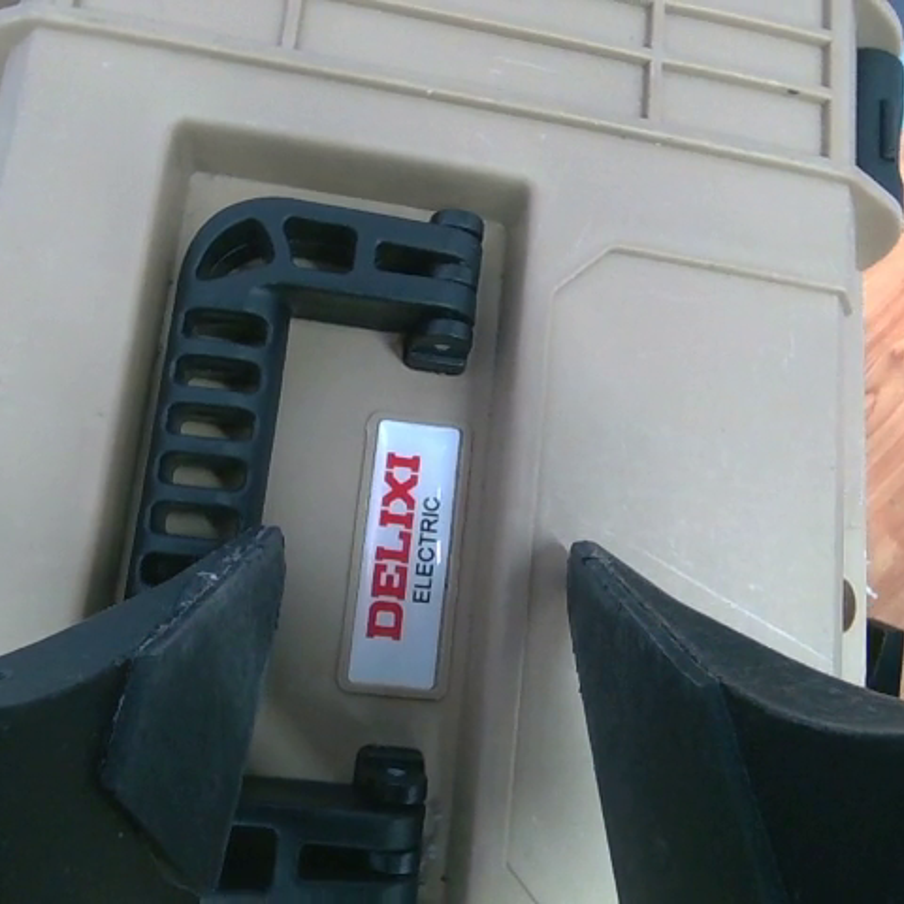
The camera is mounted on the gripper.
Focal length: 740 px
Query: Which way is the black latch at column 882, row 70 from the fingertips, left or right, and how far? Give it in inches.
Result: It's 5.0 in right.
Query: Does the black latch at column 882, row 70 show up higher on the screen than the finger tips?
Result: Yes.
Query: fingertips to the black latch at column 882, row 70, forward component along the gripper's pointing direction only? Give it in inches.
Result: 5.2 in from the fingertips.
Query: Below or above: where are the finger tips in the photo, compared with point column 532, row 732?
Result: In the photo, the finger tips are above point column 532, row 732.
